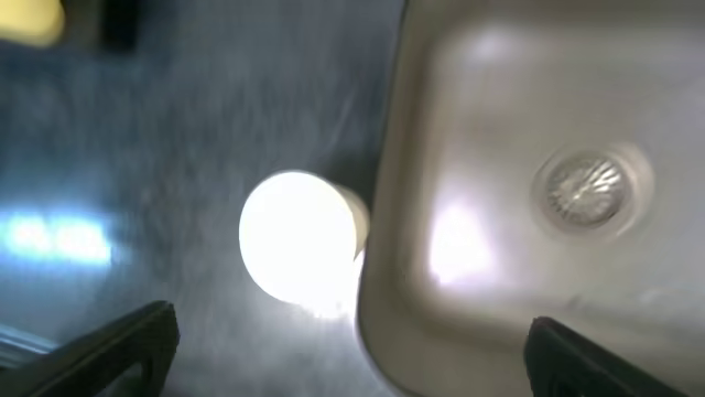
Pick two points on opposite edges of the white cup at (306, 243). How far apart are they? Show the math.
Actual size: about 6.8 cm
Endpoints: (240, 229), (357, 254)
Size in pixels = sqrt((357 - 240)^2 + (254 - 229)^2) = 120 px
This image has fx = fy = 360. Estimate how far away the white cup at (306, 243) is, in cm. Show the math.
Depth = focal length * actual size / size in pixels = 360 * 6.8 / 120 = 20.4 cm
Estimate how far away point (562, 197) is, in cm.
25.2
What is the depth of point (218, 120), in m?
0.312
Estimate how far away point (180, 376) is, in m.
0.343
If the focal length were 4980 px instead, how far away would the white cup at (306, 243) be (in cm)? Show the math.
Depth = focal length * actual size / size in pixels = 4980 * 6.8 / 120 = 282.2 cm
